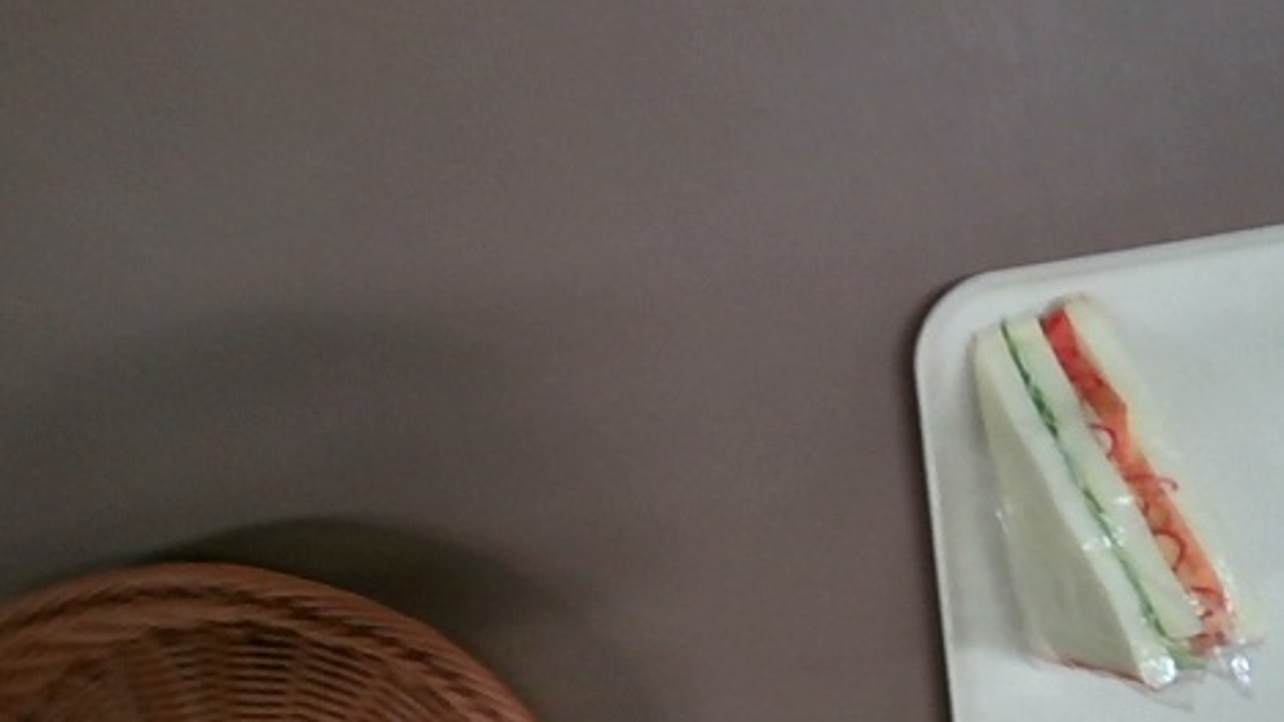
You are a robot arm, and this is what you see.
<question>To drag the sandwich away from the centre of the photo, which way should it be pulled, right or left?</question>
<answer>Right.</answer>
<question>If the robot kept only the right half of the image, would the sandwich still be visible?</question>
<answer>Yes.</answer>
